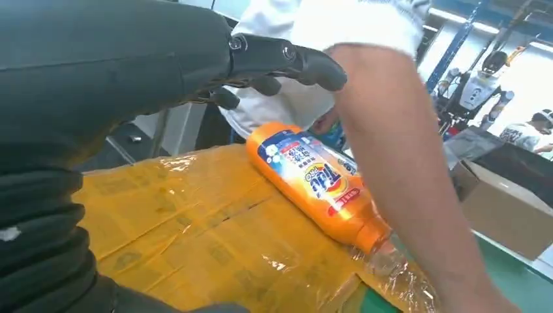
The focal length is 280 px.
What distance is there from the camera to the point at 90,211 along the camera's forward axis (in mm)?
282

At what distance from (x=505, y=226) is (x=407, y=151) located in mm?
680

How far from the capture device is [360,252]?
41.7cm

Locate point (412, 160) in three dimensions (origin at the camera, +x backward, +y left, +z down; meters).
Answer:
(-0.240, -0.114, 0.002)

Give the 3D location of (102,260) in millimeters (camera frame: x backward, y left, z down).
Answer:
(-243, 157, 90)

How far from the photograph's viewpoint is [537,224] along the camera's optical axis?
0.677 metres

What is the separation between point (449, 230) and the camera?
0.242 metres

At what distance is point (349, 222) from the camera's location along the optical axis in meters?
0.391

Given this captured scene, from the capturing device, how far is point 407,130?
0.786 ft

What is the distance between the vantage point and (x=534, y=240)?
2.249ft

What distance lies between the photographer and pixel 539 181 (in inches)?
54.51

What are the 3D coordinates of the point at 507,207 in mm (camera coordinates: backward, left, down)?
(-695, -574, 126)

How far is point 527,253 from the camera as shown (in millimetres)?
697
